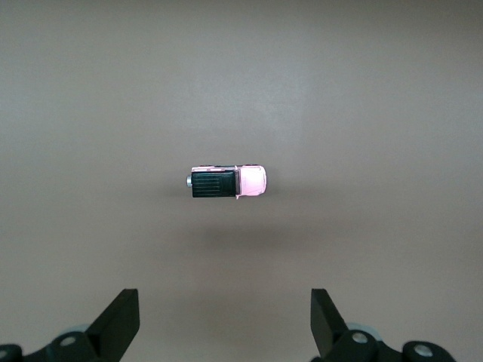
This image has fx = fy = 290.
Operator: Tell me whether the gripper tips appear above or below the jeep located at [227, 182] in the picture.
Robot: below
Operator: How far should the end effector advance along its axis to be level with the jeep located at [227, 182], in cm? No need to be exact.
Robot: 25 cm
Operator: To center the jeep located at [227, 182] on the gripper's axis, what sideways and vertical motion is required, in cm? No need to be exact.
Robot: 1 cm left and 4 cm up
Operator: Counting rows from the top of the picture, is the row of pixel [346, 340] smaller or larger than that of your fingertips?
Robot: larger
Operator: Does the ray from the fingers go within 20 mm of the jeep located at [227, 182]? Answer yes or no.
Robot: no
